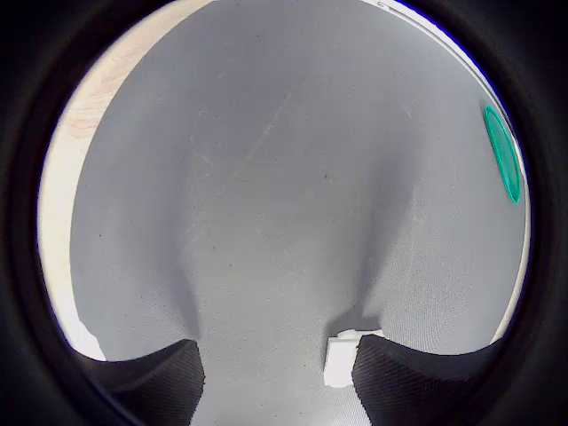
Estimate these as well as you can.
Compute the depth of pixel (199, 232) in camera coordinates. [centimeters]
9.0 cm

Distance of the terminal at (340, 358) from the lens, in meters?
0.082 m

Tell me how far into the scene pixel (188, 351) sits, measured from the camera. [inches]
2.6 in

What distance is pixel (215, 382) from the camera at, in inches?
3.5 in

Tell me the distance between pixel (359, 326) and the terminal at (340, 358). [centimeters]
1.7 cm

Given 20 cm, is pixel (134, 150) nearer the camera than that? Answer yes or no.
yes

